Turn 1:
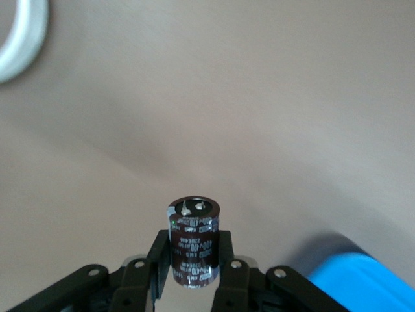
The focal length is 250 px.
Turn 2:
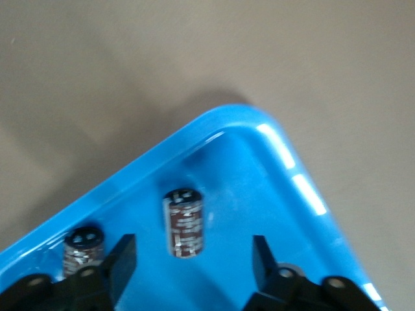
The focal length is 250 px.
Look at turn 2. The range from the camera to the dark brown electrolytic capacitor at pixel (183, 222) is 19 cm.
